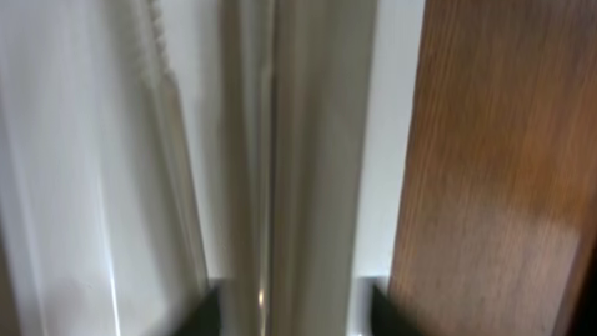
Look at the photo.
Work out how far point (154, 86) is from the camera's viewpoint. 14.5 centimetres, roughly.
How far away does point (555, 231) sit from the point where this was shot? Looks like 24.4 centimetres.
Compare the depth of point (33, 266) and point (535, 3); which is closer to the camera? I'd say point (33, 266).
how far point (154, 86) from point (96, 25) My estimate is 2.7 centimetres.
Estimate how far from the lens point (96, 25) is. The depth is 13.3 centimetres.
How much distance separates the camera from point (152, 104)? Its depth is about 14.7 centimetres.
